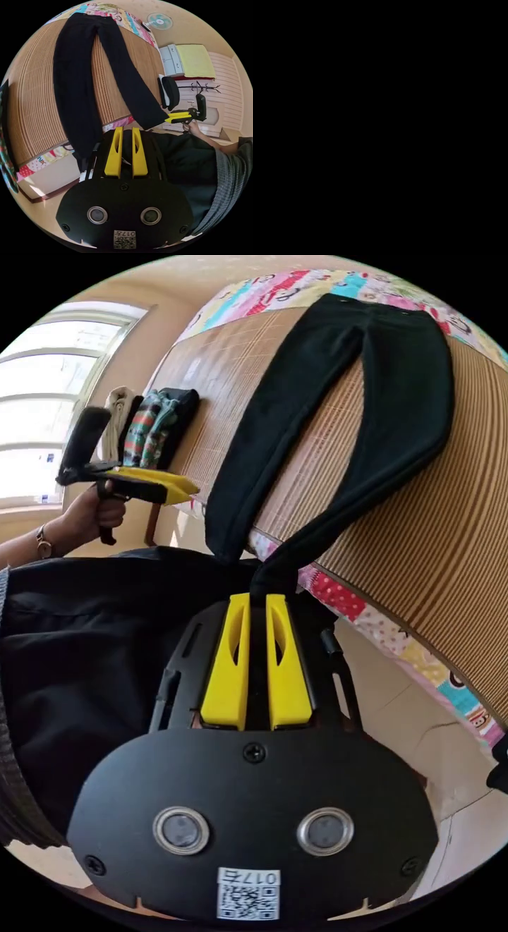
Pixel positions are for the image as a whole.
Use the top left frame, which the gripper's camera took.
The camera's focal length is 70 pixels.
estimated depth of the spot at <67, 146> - 249 mm
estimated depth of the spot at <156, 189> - 43 mm
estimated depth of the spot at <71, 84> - 200 mm
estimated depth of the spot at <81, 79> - 223 mm
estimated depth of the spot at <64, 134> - 234 mm
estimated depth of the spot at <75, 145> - 259 mm
